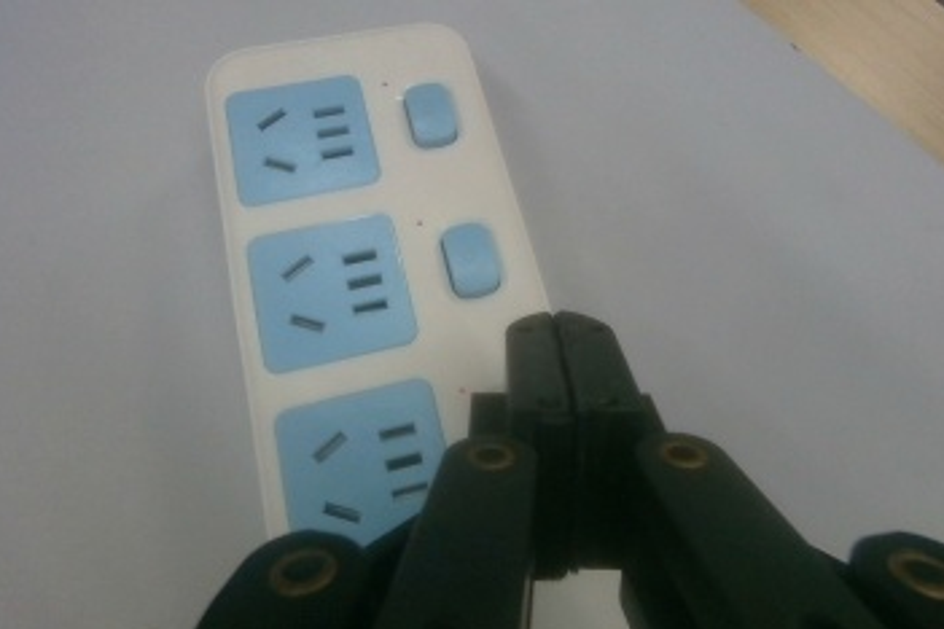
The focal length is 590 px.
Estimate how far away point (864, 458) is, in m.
0.165
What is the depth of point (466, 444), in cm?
7.6
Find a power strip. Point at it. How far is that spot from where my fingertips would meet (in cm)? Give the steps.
Where the fingertips would meet: pixel (548, 356), depth: about 11.2 cm
Power strip: pixel (385, 280), depth: about 13.7 cm
Ahead = object depth - fingertip depth = 13.7 - 11.2 = 2.5 cm
Right of the fingertips: about -3.6 cm
Down from the fingertips: about -1.6 cm
Straight-line distance = sqrt(ahead^2 + right^2 + down^2) = sqrt(2.5^2 + (-3.6)^2 + (-1.6)^2) = 4.7 cm
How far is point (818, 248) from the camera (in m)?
0.186
